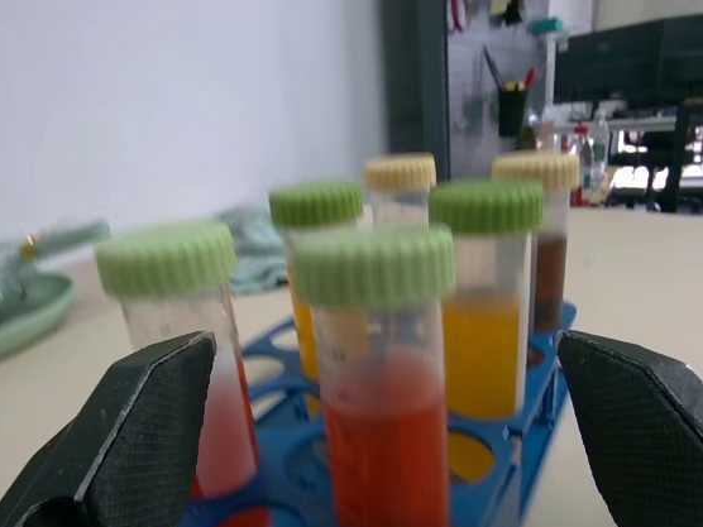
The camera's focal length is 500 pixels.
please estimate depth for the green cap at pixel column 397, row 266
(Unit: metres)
0.095

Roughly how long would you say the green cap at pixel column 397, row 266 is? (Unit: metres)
0.032

